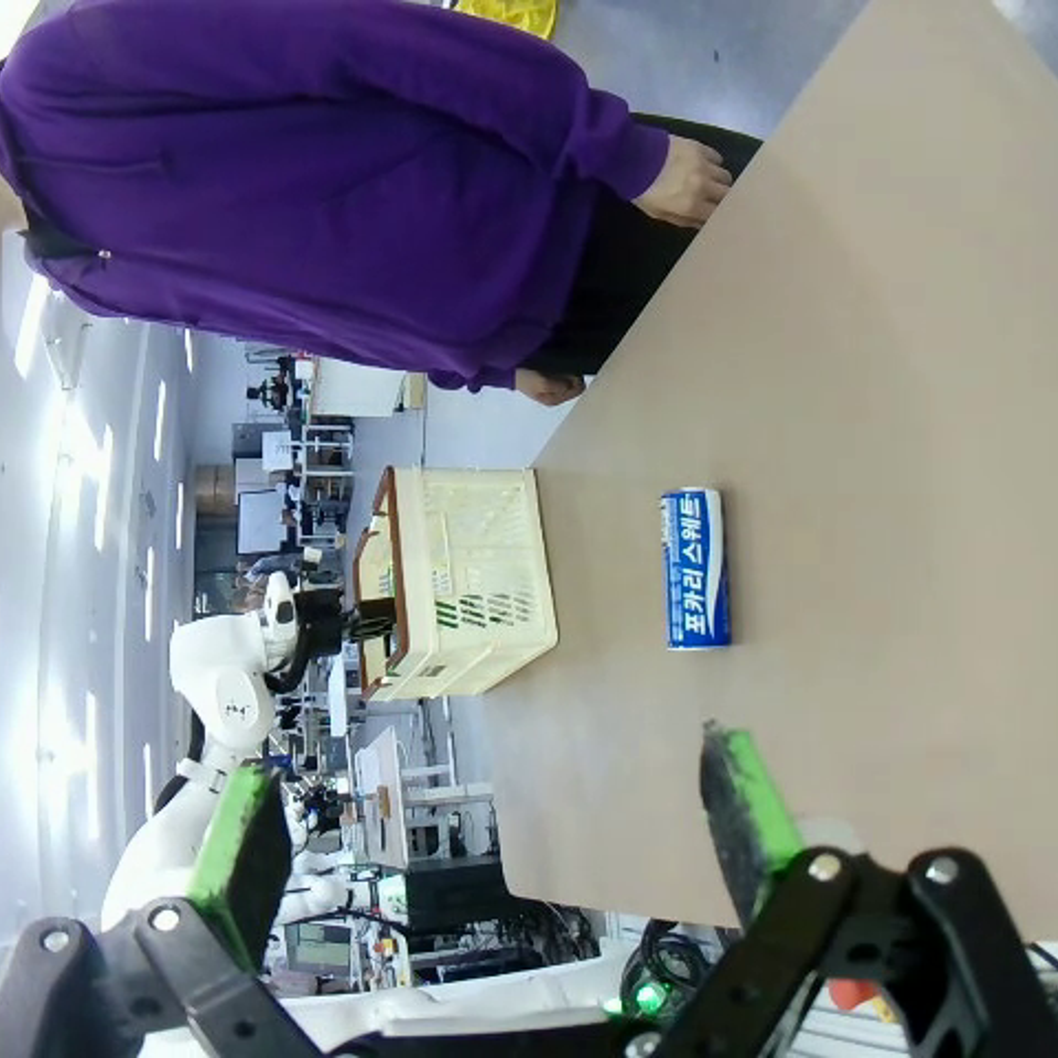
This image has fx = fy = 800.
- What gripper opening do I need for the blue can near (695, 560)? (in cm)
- Roughly 4.5 cm
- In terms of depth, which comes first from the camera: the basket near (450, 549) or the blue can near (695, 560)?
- The blue can
